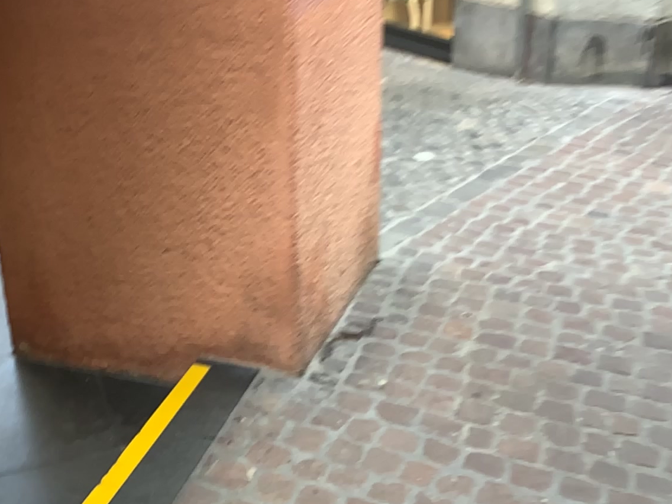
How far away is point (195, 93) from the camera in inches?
94.7

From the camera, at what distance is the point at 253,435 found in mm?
2483

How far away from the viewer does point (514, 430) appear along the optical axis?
2.58 metres

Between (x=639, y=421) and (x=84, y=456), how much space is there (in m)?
1.49

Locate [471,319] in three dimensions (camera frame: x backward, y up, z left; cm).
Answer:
(-319, -22, -44)

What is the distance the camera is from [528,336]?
3.09 metres

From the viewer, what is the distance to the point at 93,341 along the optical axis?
285cm

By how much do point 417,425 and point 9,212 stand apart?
51.9 inches

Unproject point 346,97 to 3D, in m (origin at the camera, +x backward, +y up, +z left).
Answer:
(-3.03, 0.49, -0.03)

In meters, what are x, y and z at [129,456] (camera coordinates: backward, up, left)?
(-2.36, -0.51, 0.52)

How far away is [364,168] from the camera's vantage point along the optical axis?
334 cm

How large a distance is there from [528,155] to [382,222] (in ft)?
4.41

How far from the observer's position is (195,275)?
264cm

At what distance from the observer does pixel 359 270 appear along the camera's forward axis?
11.1 feet

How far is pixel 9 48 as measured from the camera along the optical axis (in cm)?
250
